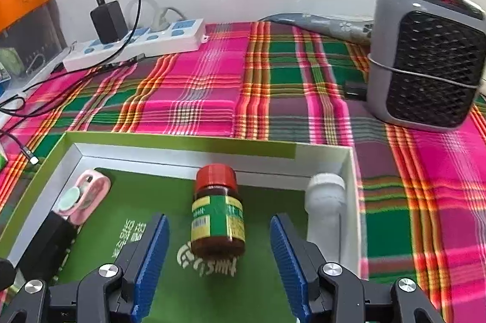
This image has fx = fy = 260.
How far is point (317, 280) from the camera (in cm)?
7.1
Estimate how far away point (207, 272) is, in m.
0.151
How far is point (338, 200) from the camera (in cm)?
14.6
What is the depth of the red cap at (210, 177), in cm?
16.7
